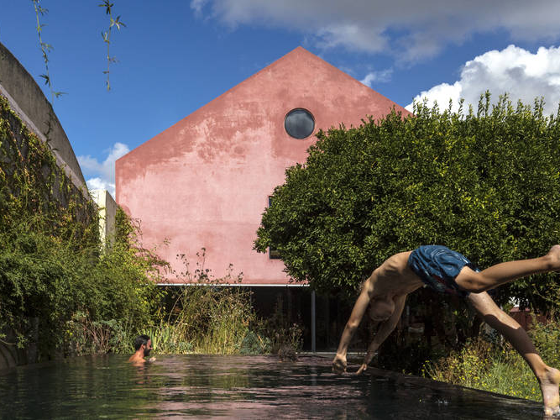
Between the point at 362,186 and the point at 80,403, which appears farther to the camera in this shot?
the point at 362,186

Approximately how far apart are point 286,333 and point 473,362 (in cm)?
1030

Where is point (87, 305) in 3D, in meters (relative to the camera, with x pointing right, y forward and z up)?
(-3.69, 14.10, -1.83)

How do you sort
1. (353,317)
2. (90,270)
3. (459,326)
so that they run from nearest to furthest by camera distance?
1. (353,317)
2. (90,270)
3. (459,326)

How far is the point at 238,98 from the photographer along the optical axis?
24.8m

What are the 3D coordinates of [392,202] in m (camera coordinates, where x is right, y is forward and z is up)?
(2.08, 14.16, 0.13)

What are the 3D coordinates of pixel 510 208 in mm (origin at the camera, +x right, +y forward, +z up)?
(4136, 13878, 23)

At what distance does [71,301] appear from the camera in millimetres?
12073

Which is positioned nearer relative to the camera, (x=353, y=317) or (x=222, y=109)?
(x=353, y=317)

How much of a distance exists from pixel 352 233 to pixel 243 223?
986 cm

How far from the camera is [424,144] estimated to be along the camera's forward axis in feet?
48.0

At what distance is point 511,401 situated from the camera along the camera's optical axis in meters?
6.27

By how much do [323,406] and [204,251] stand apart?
17.8m

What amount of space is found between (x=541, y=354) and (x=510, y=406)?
4412mm

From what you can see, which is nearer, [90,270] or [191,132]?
[90,270]

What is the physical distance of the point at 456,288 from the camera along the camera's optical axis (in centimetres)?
539

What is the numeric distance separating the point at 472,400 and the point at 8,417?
3.68 metres

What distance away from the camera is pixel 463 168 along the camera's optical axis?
14181 millimetres

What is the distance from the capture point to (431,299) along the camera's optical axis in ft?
50.3

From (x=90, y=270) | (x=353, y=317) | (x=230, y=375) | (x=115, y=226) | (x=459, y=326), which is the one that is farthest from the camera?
(x=115, y=226)

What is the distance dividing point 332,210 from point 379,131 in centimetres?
189

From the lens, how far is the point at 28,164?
13.2m

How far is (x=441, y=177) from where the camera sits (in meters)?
14.1
